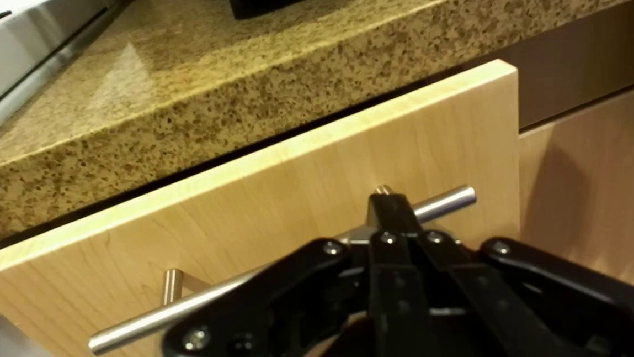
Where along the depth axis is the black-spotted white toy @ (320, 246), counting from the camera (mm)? Can't see any black-spotted white toy
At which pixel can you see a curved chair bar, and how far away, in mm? Not visible
quick q: the speckled desk @ (303, 73) under 100 millimeters from the cam? (Y/N) N
Report the depth value at the point at (291, 156). [mm] 211
